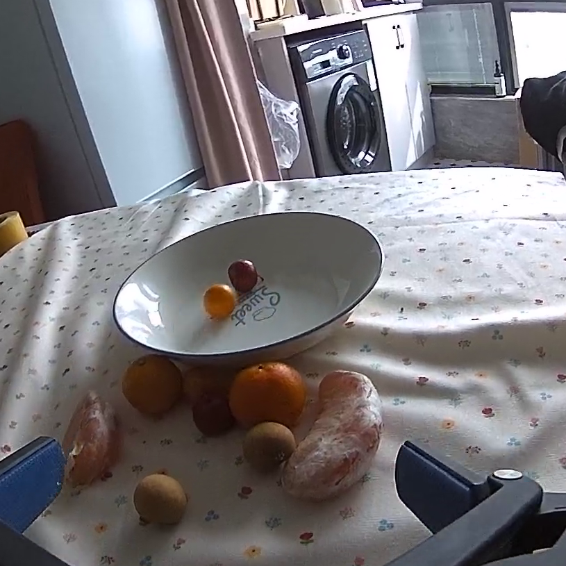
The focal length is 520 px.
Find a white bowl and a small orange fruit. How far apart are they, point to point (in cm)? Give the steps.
White bowl: pixel (318, 265), depth ≈ 41.3 cm
Small orange fruit: pixel (218, 300), depth ≈ 40.1 cm
Offset across the image ≈ 8.5 cm
Depth offset = 41.3 - 40.1 = 1.2 cm
Straight-line distance = √(offset across the image² + depth offset²) = √(8.5² + 1.2²) = 8.6 cm
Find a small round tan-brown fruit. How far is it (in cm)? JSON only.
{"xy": [160, 501], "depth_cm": 24.8}
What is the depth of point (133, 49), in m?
1.153
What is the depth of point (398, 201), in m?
0.522
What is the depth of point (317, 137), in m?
1.758
